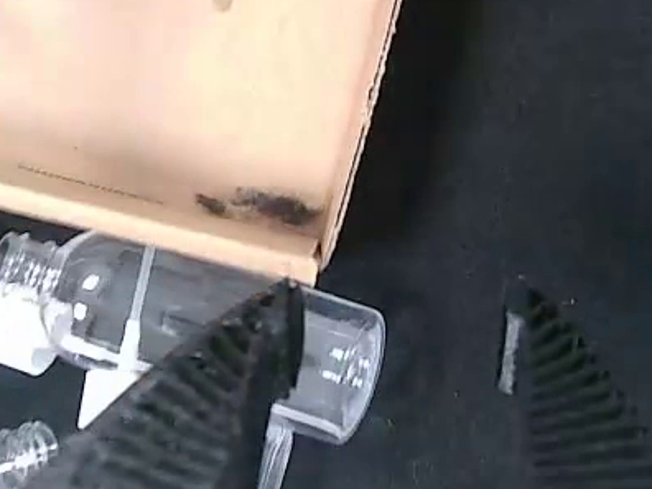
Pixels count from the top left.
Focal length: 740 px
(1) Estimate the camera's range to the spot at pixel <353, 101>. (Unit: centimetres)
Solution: 23.0
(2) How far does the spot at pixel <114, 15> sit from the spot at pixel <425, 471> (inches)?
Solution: 6.8
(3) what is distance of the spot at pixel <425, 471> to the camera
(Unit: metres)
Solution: 0.244
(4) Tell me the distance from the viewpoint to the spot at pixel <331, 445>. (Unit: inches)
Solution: 9.6
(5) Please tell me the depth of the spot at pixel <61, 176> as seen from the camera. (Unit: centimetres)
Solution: 23.5
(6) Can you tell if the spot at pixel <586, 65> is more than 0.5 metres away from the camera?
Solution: no
